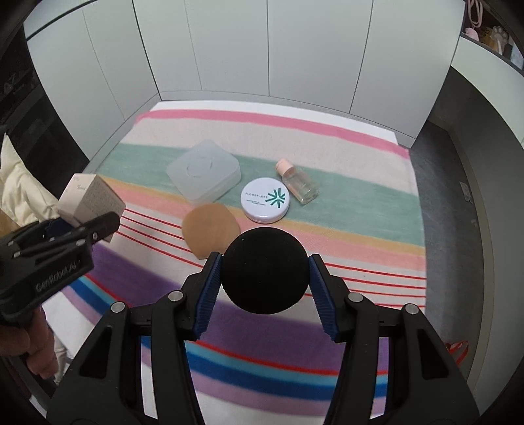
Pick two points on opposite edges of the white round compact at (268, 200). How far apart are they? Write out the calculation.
True size ≈ 5.5 cm
Edge pixels: (240, 200), (289, 200)
Size in pixels = 289 - 240 = 49 px
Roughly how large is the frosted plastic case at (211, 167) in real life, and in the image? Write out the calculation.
True size ≈ 8.0 cm
Edge pixels: (179, 191), (231, 154)
Size in pixels = √((231 - 179)² + (191 - 154)²) = 64 px
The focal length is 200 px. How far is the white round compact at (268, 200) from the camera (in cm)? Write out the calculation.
Distance = focal length · true size / size in pixels = 200 · 5.5 / 49 = 22.4 cm
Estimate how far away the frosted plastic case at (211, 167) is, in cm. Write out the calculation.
Distance = focal length · true size / size in pixels = 200 · 8.0 / 64 = 25.0 cm
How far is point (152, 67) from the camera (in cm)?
103.2
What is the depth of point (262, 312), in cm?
10.5
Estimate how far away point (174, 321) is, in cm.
5.9
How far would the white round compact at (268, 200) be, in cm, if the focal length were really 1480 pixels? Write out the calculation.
Distance = focal length · true size / size in pixels = 1480 · 5.5 / 49 = 166.1 cm
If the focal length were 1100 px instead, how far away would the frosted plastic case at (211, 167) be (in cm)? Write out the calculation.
Distance = focal length · true size / size in pixels = 1100 · 8.0 / 64 = 137.5 cm
